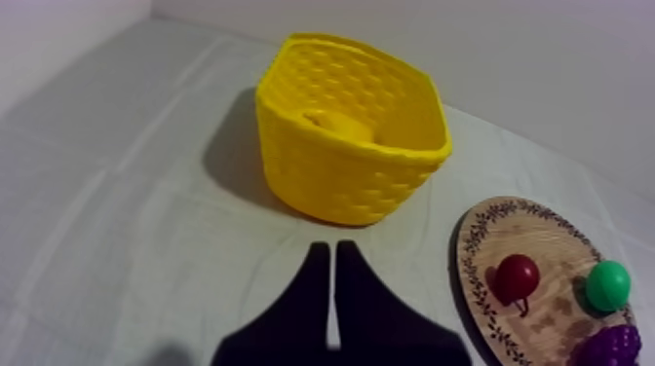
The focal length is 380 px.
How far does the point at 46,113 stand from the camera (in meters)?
0.39

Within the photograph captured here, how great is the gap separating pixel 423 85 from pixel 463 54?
0.825 ft

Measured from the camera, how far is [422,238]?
41.8cm

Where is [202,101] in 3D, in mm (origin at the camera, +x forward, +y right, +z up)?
(501, -175, 118)

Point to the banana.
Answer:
(336, 125)

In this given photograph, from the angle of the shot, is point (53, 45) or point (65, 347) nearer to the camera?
point (65, 347)

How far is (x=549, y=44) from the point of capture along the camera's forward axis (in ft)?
1.92

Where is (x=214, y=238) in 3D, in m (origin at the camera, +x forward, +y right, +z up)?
(0.333, -0.102, -0.049)

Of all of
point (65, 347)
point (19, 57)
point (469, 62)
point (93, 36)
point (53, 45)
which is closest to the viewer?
point (65, 347)

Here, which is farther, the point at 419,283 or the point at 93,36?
the point at 93,36

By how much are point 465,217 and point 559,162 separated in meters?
0.41

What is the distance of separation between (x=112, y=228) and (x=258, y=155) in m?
0.20

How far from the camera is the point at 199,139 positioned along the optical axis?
0.44m

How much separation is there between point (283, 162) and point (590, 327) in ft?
1.40

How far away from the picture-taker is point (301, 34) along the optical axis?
17.73 inches

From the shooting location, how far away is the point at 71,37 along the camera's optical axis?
46.2cm

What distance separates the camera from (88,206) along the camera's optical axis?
0.31m

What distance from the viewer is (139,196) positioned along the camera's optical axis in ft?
1.12
